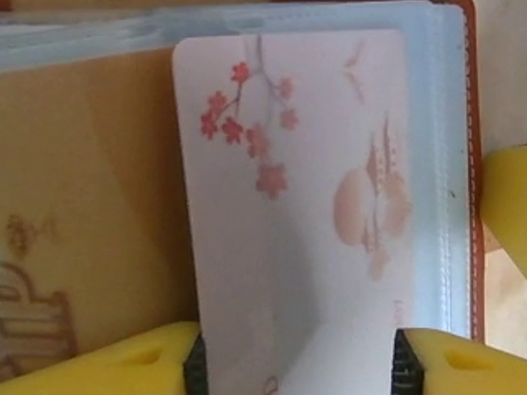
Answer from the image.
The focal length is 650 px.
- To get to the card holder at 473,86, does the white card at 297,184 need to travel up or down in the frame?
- up
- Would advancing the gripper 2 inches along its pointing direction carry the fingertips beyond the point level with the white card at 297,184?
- yes
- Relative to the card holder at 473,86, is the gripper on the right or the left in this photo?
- left
